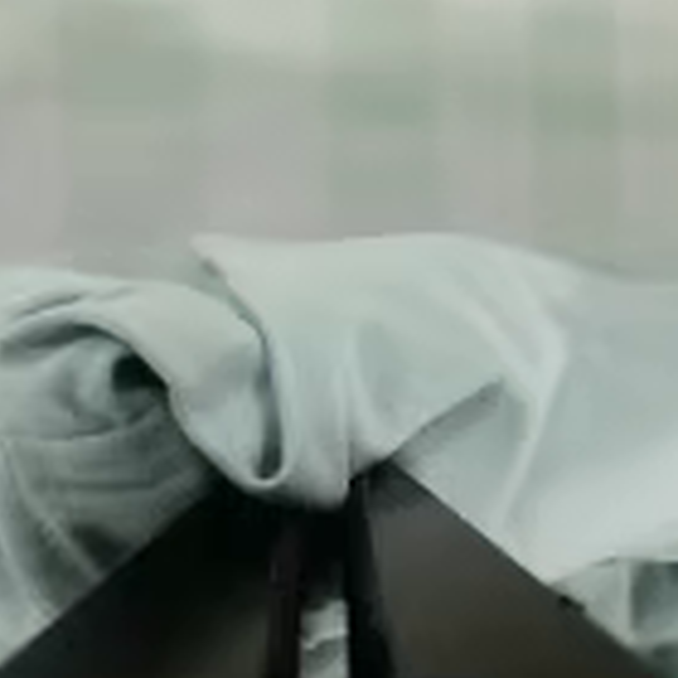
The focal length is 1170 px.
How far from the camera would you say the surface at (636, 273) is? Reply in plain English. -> 39 cm or so.
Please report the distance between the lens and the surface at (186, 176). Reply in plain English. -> Roughly 30 cm from the viewpoint.
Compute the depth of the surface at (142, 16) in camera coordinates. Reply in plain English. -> I'd say 29 cm.
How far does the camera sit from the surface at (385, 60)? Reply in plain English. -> It's roughly 33 cm from the lens.
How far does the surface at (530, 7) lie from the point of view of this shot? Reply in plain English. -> 36 cm.
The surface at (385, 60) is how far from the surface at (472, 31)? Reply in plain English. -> About 3 cm, straight-line.
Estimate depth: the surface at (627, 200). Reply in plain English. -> Approximately 38 cm.
